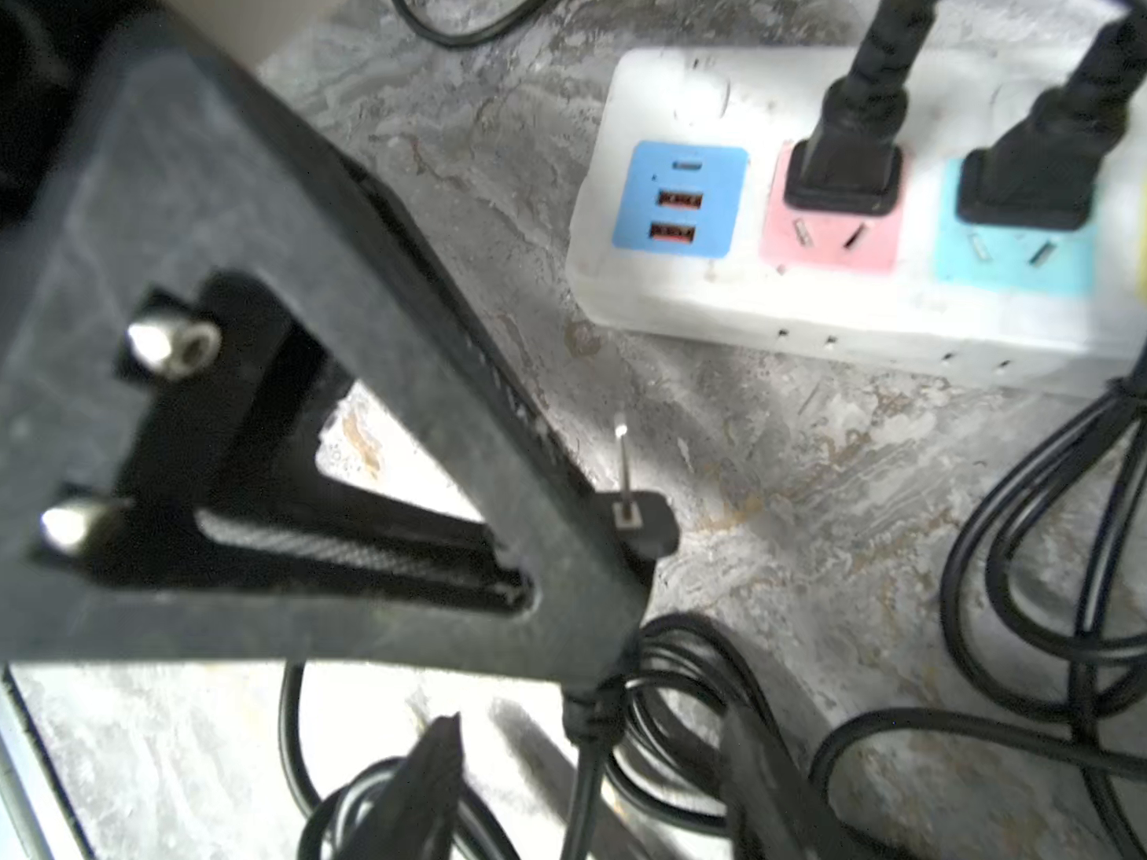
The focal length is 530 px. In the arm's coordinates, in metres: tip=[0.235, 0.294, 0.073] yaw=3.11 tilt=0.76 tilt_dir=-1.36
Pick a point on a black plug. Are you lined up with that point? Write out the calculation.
Black plug: pixel (1026, 181)
Where the gripper would land if it went straight down: (660, 694)
Error right in the picture ~ 0.090 m
Error up in the picture ~ 0.111 m
Picture right, in the arm's axes = (cos(yaw), sin(yaw)) = (cos(3.11), sin(3.11)) = (-1.000, 0.032)
Picture up, in the arm's axes = (-sin(yaw), cos(yaw)) = (-0.032, -1.000)
Move = error right * picture right + error up * picture up = 0.090 * (-1.000, 0.032) + 0.111 * (-0.032, -1.000) = (-0.094, -0.108) m
Goal = tip + move = (0.235, 0.294) + (-0.094, -0.108) = (0.141, 0.186) m
Distance to move = sqrt((-0.094)**2 + (-0.108)**2) = 0.143 m
Lined up (within 0.02 m)? 0.143 >= 0.02, so no
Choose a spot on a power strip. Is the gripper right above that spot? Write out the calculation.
Power strip: pixel (979, 305)
Where the gripper would land if it went straight down: (660, 694)
Error right in the picture ~ 0.082 m
Error up in the picture ~ 0.090 m
Picture right, in the arm's axes = (cos(yaw), sin(yaw)) = (cos(3.11), sin(3.11)) = (-1.000, 0.032)
Picture up, in the arm's axes = (-sin(yaw), cos(yaw)) = (-0.032, -1.000)
Move = error right * picture right + error up * picture up = 0.082 * (-1.000, 0.032) + 0.090 * (-0.032, -1.000) = (-0.085, -0.087) m
Goal = tip + move = (0.235, 0.294) + (-0.085, -0.087) = (0.150, 0.207) m
Distance to move = sqrt((-0.085)**2 + (-0.087)**2) = 0.122 m
Lined up (within 0.02 m)? 0.122 >= 0.02, so no
